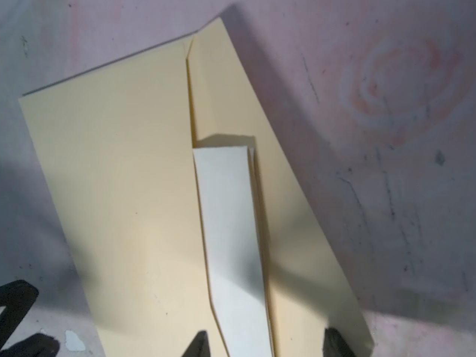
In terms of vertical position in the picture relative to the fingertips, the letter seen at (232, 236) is further up.
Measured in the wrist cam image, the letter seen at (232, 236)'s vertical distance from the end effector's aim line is 1 inch up.
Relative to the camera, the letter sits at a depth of 4 inches.
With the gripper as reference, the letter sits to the left.
